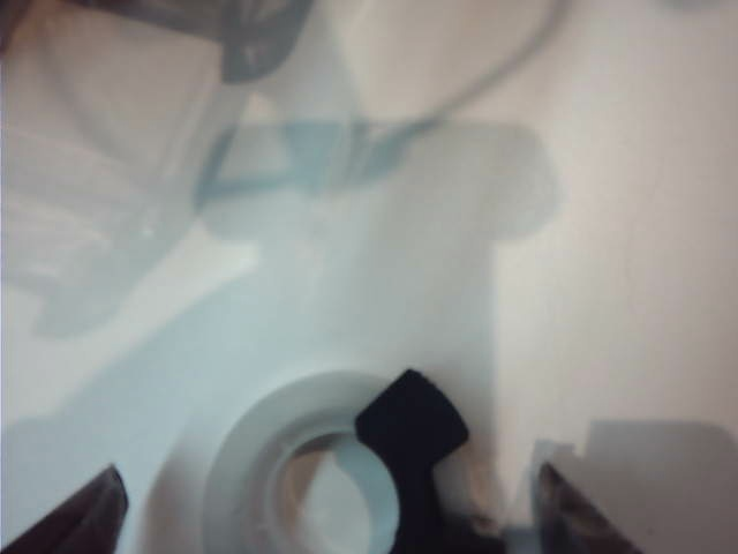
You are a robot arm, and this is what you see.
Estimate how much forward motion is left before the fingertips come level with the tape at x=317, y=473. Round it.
Roughly 1 cm.
